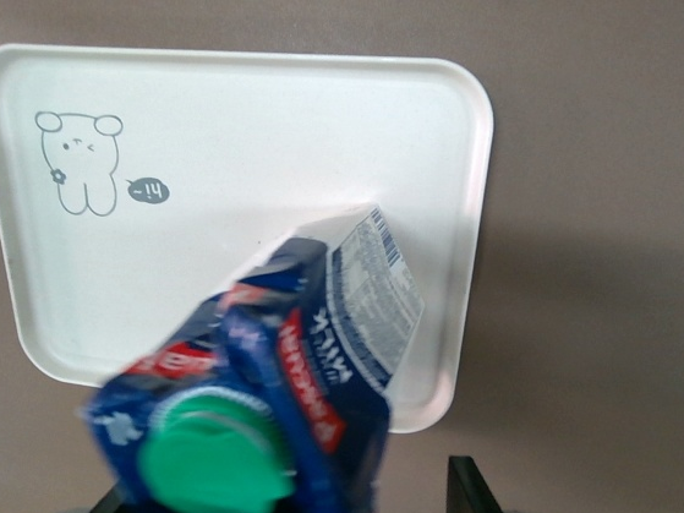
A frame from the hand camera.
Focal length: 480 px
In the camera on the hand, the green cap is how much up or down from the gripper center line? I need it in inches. Up 1.3 inches.
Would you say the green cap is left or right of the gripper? Left.
